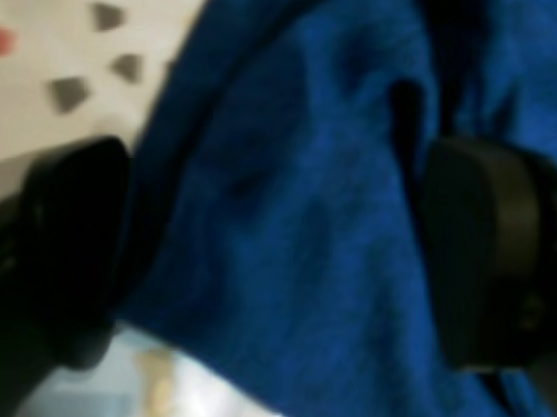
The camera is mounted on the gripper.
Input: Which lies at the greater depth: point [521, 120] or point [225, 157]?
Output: Point [521, 120].
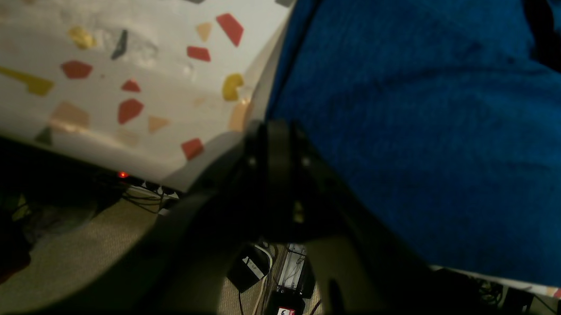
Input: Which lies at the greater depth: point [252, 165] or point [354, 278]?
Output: Point [252, 165].
